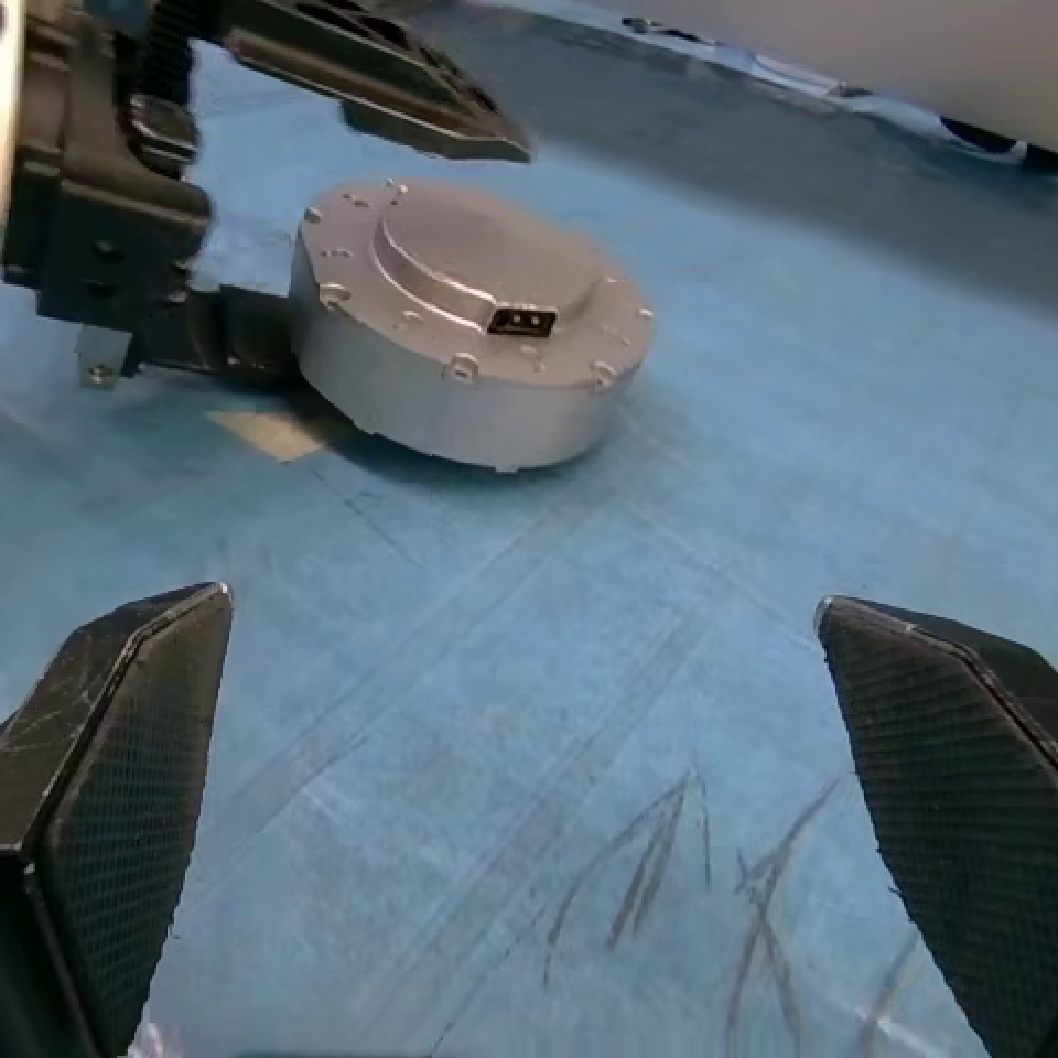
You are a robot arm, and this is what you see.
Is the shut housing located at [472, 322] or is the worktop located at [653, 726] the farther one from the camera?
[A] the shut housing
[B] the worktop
A
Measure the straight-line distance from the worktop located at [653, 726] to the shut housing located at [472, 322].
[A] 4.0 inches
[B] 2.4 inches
A
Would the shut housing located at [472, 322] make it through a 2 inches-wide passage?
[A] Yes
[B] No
B
